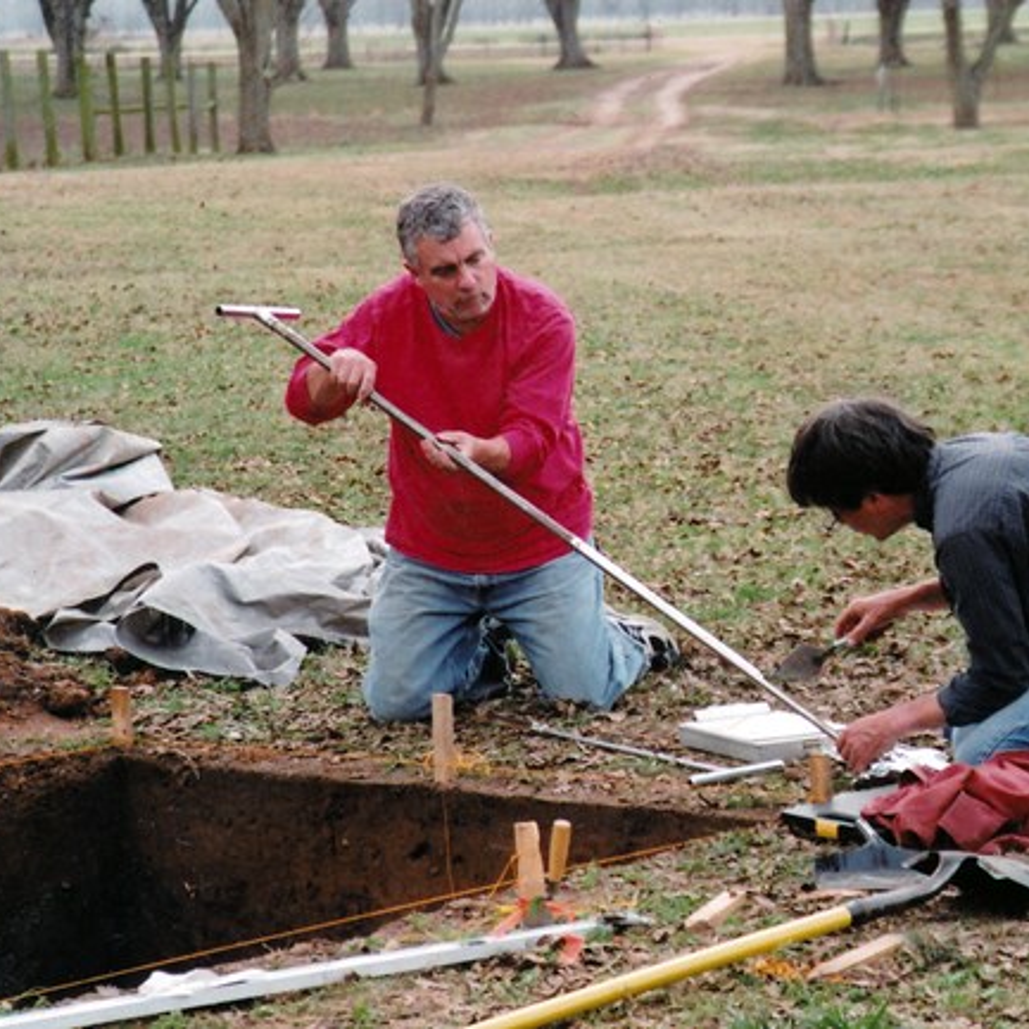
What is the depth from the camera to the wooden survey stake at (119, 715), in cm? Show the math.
Opposite edges: (119, 686), (124, 745)
Physical size parallel to the image plane ~ 18.7 cm
Apparent size = sqrt((124 - 119)**2 + (745 - 686)**2) = 59 px
Focal length ~ 2210 px
Depth = focal length * physical size / apparent size = 2210 * 18.7 / 59 = 700.5 cm
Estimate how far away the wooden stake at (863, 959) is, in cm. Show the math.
Opposite edges: (809, 979), (905, 936)
Physical size parallel to the image plane ~ 22.8 cm
Apparent size = sqrt((905 - 809)**2 + (979 - 936)**2) = 105 px
Depth = focal length * physical size / apparent size = 2210 * 22.8 / 105 = 479.9 cm
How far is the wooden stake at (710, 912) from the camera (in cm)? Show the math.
Opposite edges: (686, 930), (744, 891)
Physical size parallel to the image plane ~ 16.3 cm
Apparent size = sqrt((744 - 686)**2 + (930 - 891)**2) = 70 px
Depth = focal length * physical size / apparent size = 2210 * 16.3 / 70 = 514.6 cm
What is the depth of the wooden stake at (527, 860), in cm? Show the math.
Opposite edges: (526, 821), (532, 900)
Physical size parallel to the image plane ~ 18.8 cm
Apparent size = sqrt((532 - 526)**2 + (900 - 821)**2) = 79 px
Depth = focal length * physical size / apparent size = 2210 * 18.8 / 79 = 525.9 cm
